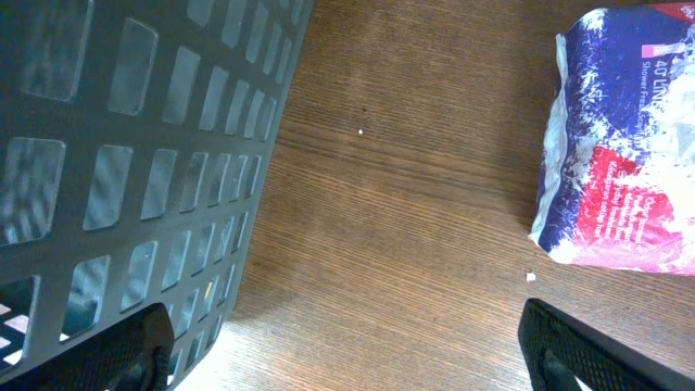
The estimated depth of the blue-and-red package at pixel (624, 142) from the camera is 17.0 cm.
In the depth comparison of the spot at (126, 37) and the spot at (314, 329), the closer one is the spot at (126, 37).
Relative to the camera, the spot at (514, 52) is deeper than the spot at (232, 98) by 6.3 cm.
